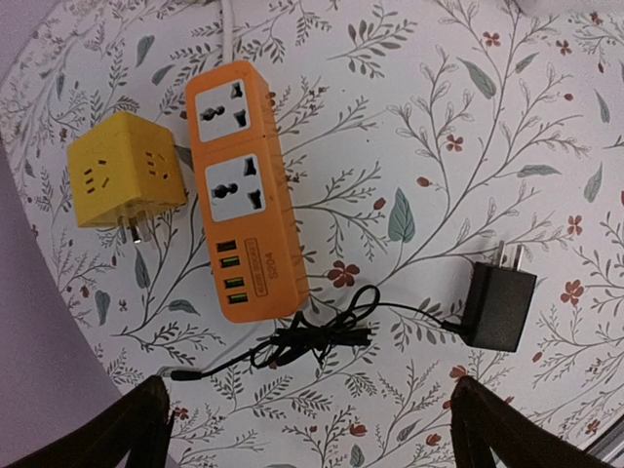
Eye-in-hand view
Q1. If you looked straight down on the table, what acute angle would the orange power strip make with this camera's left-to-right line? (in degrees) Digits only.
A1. 78

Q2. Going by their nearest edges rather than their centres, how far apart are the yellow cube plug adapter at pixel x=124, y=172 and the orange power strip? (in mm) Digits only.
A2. 24

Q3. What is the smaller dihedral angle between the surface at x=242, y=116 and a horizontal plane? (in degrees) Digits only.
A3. 0

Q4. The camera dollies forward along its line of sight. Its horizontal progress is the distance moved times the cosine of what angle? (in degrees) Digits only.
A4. 79

